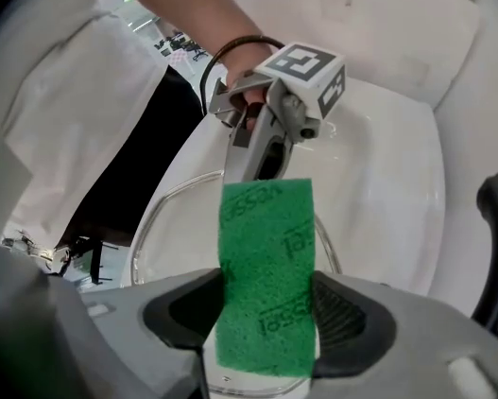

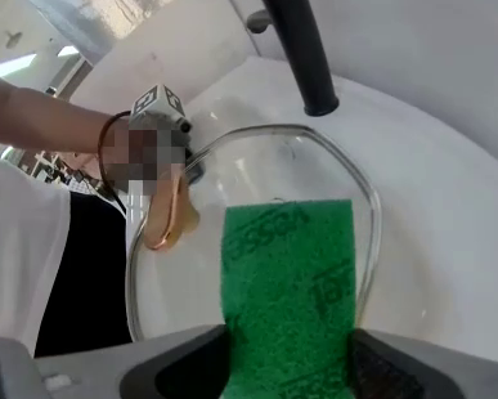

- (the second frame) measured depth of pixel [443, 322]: 7.3 cm
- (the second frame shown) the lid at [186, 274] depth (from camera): 21.6 cm
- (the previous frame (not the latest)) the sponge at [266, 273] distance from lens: 8.1 cm
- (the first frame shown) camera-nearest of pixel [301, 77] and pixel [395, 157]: pixel [301, 77]
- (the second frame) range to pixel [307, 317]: 8.6 cm
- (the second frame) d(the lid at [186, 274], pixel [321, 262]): 17.5 cm
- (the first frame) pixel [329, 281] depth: 6.1 cm
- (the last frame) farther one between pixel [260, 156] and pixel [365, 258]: pixel [260, 156]
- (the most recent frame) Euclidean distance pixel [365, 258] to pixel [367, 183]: 6.7 cm
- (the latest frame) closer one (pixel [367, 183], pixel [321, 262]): pixel [321, 262]
